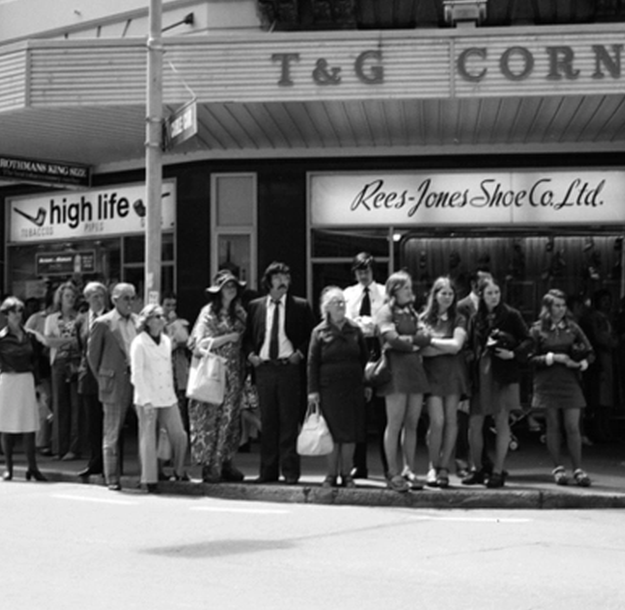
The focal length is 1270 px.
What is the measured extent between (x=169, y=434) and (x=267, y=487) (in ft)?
4.43

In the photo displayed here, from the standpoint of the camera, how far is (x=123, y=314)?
13.0m

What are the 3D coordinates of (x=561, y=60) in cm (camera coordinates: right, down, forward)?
(279, -275, 1436)

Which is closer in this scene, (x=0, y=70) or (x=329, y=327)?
(x=329, y=327)

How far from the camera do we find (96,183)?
749 inches

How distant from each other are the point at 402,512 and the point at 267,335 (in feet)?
7.55

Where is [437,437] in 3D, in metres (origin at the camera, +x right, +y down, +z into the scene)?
(1.17, 1.24, 11.99)

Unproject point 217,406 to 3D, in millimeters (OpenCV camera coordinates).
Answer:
(-936, 1008, 12526)

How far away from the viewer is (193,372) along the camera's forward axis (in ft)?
41.1

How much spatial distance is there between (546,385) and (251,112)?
17.3 feet

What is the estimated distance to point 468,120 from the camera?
15902 mm

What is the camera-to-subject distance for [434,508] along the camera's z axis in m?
11.4

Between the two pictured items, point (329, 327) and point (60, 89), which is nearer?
point (329, 327)

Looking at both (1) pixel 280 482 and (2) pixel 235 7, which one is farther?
(2) pixel 235 7

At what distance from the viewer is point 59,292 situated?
613 inches

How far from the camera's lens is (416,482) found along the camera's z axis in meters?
11.8

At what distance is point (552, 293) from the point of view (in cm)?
1238

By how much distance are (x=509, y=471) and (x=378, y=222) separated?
5.04 meters

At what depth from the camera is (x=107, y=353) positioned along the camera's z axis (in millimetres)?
12791

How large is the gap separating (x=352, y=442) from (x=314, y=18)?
22.6 ft

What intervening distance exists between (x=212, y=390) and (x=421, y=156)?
601cm
